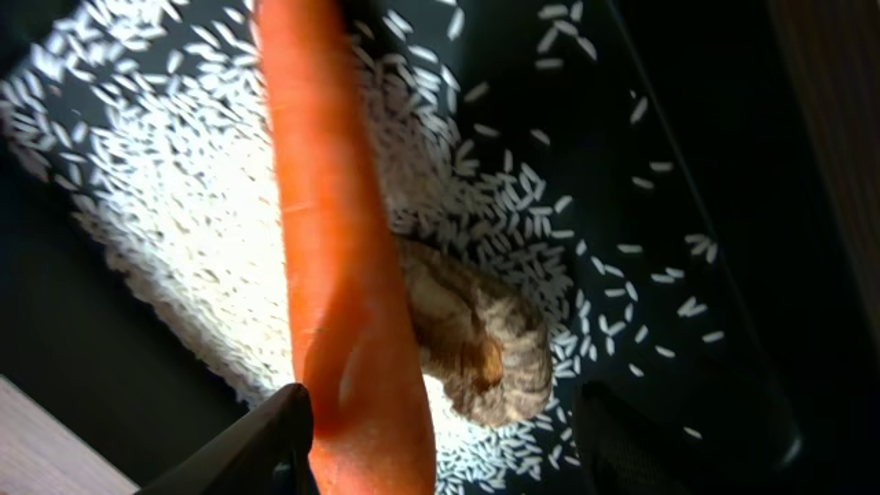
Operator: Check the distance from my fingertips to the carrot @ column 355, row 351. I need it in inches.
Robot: 0.9 inches
